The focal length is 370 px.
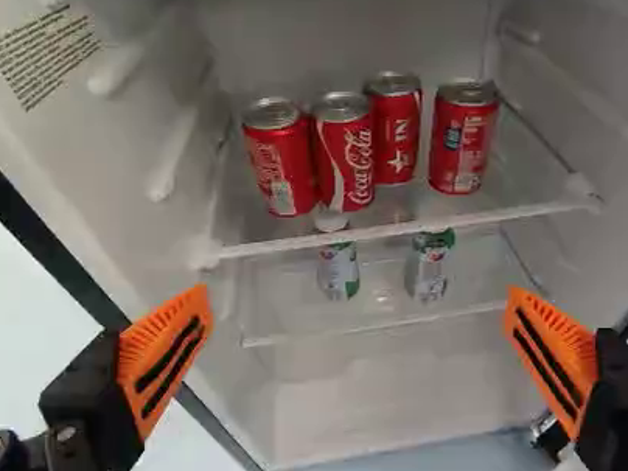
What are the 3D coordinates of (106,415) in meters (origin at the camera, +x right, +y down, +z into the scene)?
(-0.060, 0.053, 0.119)

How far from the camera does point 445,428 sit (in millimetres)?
566

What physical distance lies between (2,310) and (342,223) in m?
0.848

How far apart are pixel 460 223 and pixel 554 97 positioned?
0.638 ft

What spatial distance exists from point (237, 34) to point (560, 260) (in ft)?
1.574

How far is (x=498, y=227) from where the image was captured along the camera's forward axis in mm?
524

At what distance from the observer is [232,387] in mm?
433

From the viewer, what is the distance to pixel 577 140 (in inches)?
13.84

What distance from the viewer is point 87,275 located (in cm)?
24.0

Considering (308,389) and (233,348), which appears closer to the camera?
(233,348)

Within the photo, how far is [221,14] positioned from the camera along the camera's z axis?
0.444 meters

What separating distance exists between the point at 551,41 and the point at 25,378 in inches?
38.79

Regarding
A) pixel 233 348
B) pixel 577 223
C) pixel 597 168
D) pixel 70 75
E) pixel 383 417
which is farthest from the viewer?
pixel 383 417

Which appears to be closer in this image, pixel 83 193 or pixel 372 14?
pixel 83 193

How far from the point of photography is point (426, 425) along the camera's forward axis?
22.50 inches

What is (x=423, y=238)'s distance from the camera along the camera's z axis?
415 mm

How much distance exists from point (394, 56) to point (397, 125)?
0.207 m

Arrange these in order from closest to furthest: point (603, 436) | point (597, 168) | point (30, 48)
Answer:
point (603, 436) → point (30, 48) → point (597, 168)

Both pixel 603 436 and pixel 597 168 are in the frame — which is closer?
pixel 603 436

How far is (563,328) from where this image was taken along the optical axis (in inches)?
5.26

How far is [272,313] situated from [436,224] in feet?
0.855

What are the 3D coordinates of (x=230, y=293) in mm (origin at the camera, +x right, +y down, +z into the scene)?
(-92, 64, 435)

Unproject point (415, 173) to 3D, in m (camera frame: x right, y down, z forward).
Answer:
(0.116, -0.071, 0.412)
